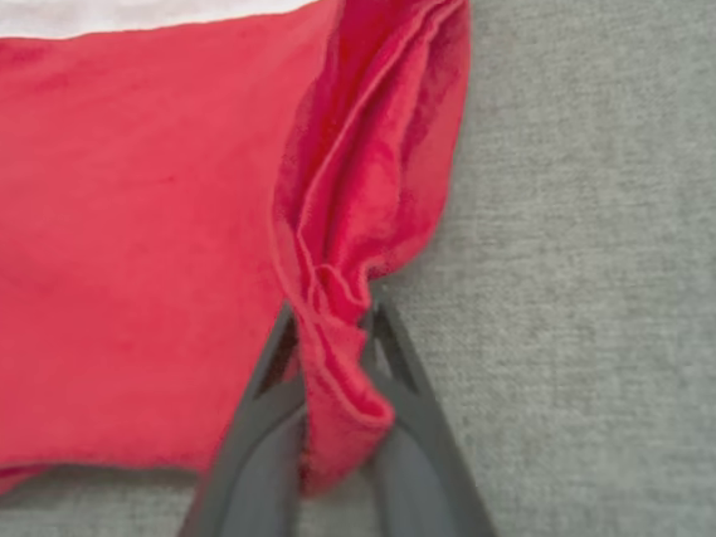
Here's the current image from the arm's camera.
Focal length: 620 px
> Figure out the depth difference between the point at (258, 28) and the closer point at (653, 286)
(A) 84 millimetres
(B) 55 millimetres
B
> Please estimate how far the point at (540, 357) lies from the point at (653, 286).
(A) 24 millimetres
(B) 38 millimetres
A
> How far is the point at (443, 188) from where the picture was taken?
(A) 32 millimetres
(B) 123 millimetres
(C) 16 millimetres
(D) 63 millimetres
B
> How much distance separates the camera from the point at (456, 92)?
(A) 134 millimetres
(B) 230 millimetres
A
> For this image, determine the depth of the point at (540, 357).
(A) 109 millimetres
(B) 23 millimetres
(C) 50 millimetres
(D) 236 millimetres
A
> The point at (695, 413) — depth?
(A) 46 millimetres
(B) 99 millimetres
B
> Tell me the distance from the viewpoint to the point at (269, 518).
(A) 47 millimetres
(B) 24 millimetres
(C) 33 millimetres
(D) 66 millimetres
D
